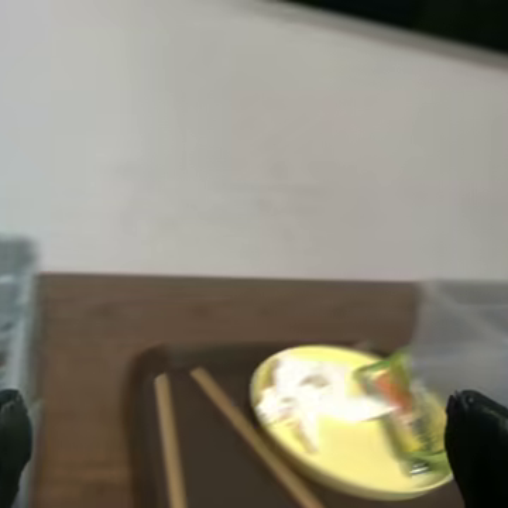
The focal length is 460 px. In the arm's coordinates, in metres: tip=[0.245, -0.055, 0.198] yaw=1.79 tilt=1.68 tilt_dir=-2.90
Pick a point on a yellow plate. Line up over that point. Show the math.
Yellow plate: at (354, 466)
Spot straight below the gripper: below the image
Offset right in the image ≈ 0.132 m
Offset up in the image ≈ 0.208 m
Image right, in the arm's axes = (cos(yaw), sin(yaw)) = (cos(1.79), sin(1.79)) = (-0.217, 0.976)
Image up, in the arm's axes = (-sin(yaw), cos(yaw)) = (-0.976, -0.217)
Move = offset right * image right + offset up * image up = 0.132 * (-0.217, 0.976) + 0.208 * (-0.976, -0.217) = (-0.232, 0.084) m
New position = tip + move = (0.245, -0.055) + (-0.232, 0.084) = (0.013, 0.029) m
Length of the move = sqrt((-0.232)^2 + 0.084^2) = 0.247 m
Lined up to begin with (within 0.02 m)? 0.247 >= 0.02, so no
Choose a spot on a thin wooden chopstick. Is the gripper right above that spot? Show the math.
Thin wooden chopstick: at (285, 477)
Spot straight below the gripper: below the image
Offset right in the image ≈ 0.075 m
Offset up in the image ≈ 0.187 m
Image right, in the arm's axes = (cos(yaw), sin(yaw)) = (cos(1.79), sin(1.79)) = (-0.217, 0.976)
Image up, in the arm's axes = (-sin(yaw), cos(yaw)) = (-0.976, -0.217)
Move = offset right * image right + offset up * image up = 0.075 * (-0.217, 0.976) + 0.187 * (-0.976, -0.217) = (-0.199, 0.033) m
New position = tip + move = (0.245, -0.055) + (-0.199, 0.033) = (0.046, -0.022) m
Length of the move = sqrt((-0.199)^2 + 0.033^2) = 0.202 m
Lined up (within 0.02 m)? 0.202 >= 0.02, so no
